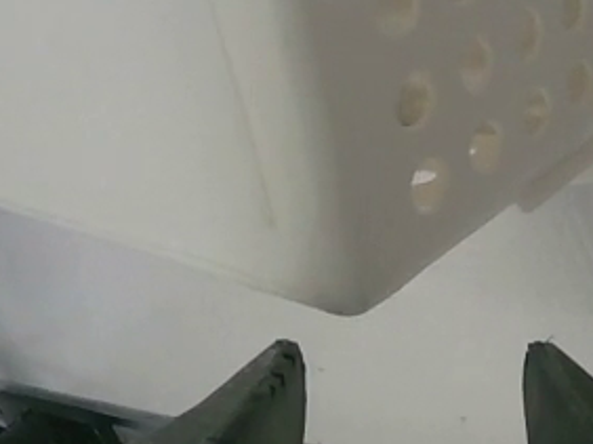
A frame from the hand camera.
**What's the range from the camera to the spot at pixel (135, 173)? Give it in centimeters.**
Roughly 14.5 cm.

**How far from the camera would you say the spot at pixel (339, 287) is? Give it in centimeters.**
Roughly 12.0 cm.

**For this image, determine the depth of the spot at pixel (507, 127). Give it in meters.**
Roughly 0.132 m.

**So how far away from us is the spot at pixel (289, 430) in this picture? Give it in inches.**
Roughly 5.1 in.

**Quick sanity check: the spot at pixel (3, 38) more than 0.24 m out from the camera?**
No.

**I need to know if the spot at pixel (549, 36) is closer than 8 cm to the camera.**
No.

